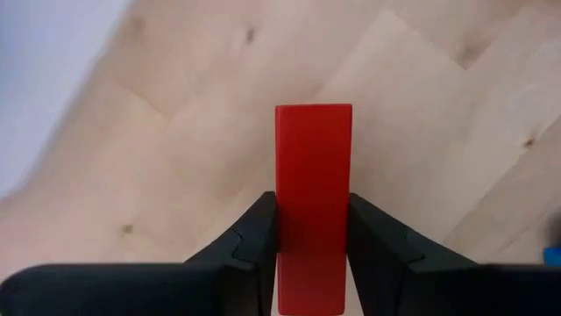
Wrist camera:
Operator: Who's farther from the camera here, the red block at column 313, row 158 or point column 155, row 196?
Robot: point column 155, row 196
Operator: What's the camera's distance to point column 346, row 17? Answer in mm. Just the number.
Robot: 125
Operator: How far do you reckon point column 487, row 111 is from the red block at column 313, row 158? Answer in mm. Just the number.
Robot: 94
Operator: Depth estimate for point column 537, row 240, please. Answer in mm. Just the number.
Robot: 138
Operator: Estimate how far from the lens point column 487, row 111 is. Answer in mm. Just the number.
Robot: 129
